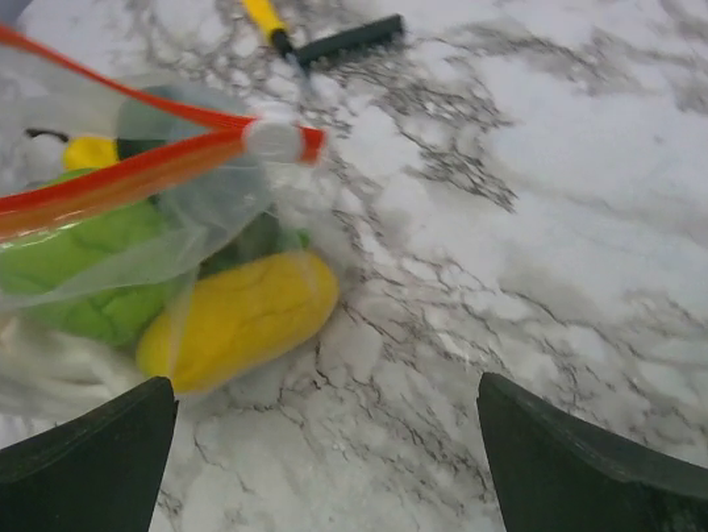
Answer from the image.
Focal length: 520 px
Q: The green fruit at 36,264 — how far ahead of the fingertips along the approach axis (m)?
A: 0.062
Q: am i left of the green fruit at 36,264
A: No.
